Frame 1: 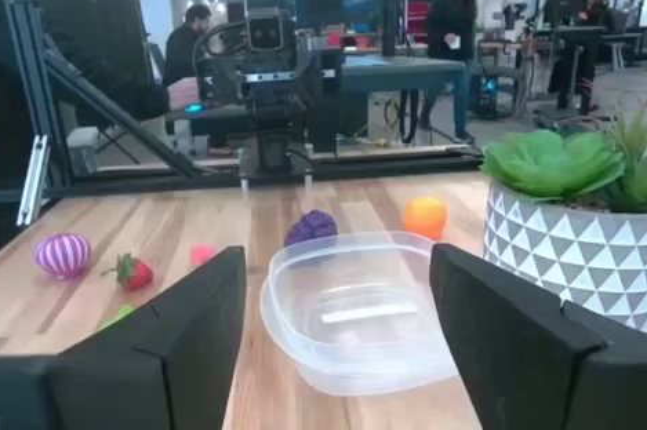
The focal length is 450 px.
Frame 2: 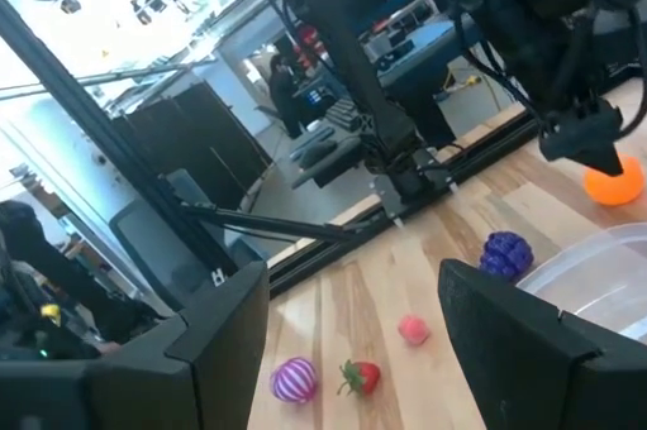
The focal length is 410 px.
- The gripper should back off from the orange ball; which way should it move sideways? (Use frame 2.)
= left
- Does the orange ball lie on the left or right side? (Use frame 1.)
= right
